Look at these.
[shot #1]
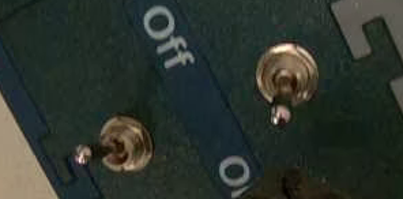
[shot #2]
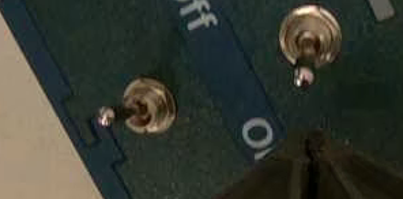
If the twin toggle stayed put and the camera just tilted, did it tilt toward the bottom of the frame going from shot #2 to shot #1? no
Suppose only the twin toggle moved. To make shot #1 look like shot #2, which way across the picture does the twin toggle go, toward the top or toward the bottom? toward the top
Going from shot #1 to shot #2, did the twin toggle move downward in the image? no
